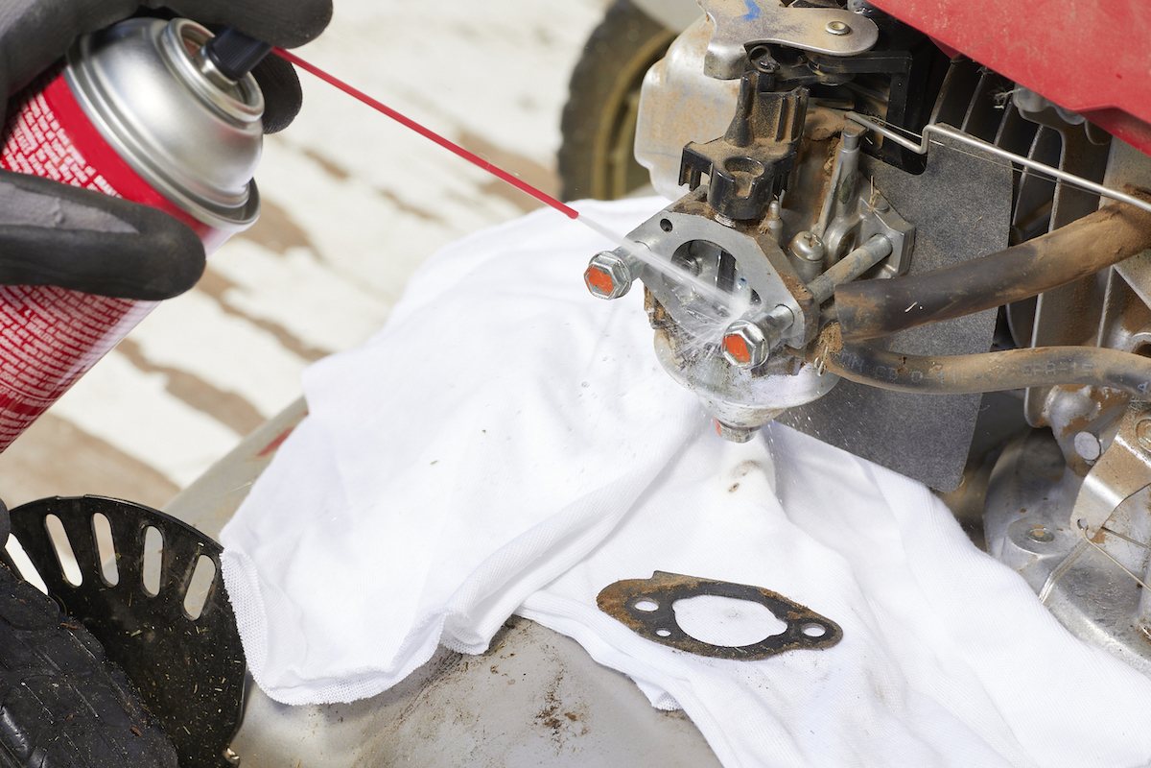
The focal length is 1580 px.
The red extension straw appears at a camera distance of 19 inches.
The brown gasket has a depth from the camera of 21 inches.
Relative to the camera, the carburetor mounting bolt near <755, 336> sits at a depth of 17 inches.
